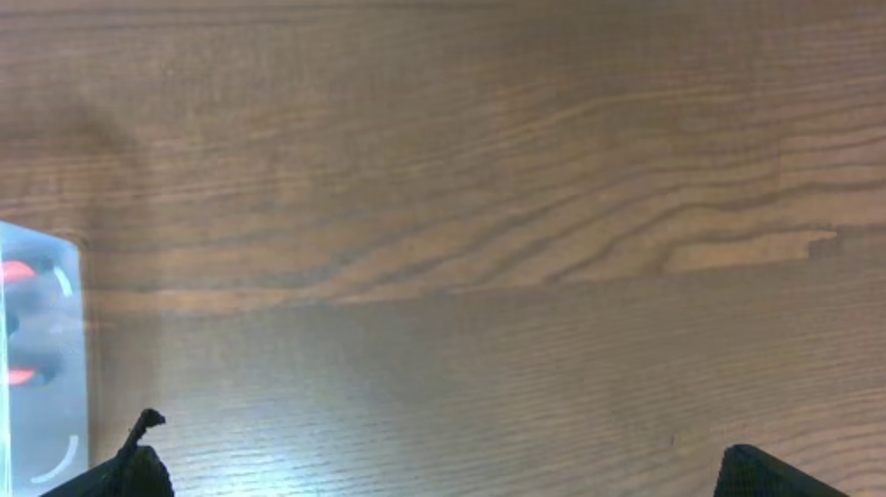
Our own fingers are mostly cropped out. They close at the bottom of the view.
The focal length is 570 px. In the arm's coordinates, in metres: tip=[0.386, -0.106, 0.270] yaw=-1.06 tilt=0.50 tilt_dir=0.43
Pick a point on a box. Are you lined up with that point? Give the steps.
Box: pixel (18, 445)
Spot straight below the gripper: (422, 367)
Error right in the image ~ -0.208 m
Error up in the image ~ -0.034 m
Image right, in the arm's axes = (cos(yaw), sin(yaw)) = (cos(-1.06), sin(-1.06)) = (0.489, -0.872)
Image up, in the arm's axes = (-sin(yaw), cos(yaw)) = (0.872, 0.489)
Move = error right * image right + error up * image up = -0.208 * (0.489, -0.872) + (-0.034) * (0.872, 0.489) = (-0.131, 0.165) m
Goal = tip + move = (0.386, -0.106) + (-0.131, 0.165) = (0.255, 0.059) m
Distance to move = sqrt((-0.131)**2 + 0.165**2) = 0.211 m
Lined up (within 0.02 m)? 0.211 >= 0.02, so no
